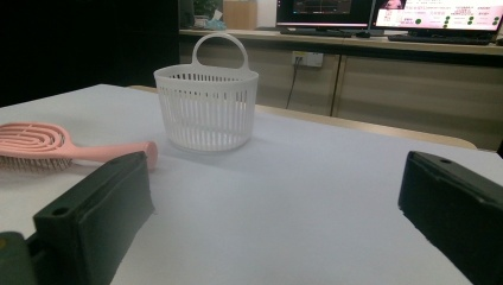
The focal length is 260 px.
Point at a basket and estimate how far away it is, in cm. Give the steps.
Position in the image: (205, 107)
Endpoints: (160, 103), (257, 83)
Size in pixels = sqrt((257 - 160)**2 + (103 - 83)**2) = 99 px
True size ~ 12.7 cm
Distance = focal length * true size / size in pixels = 260 * 12.7 / 99 = 33.4 cm
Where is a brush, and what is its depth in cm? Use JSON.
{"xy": [53, 145], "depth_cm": 28.9}
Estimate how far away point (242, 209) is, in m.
0.241
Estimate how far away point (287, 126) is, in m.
0.424
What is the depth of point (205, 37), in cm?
35.8
